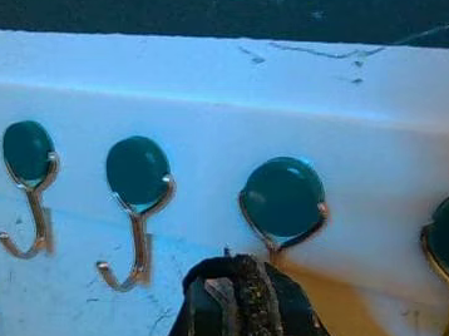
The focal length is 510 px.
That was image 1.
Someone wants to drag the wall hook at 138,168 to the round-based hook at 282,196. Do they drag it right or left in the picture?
right
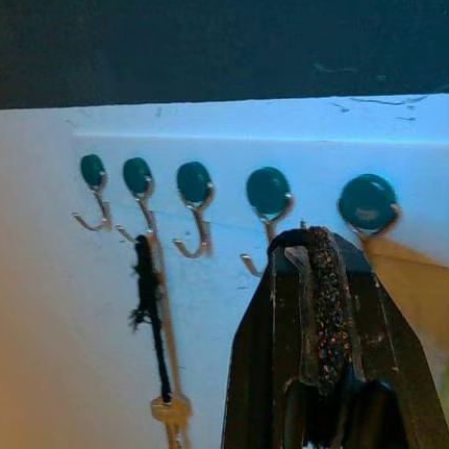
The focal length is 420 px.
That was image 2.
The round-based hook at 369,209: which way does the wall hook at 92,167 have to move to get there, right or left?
right
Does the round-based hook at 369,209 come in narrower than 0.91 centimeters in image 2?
nope
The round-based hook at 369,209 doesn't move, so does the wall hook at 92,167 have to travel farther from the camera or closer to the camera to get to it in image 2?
closer
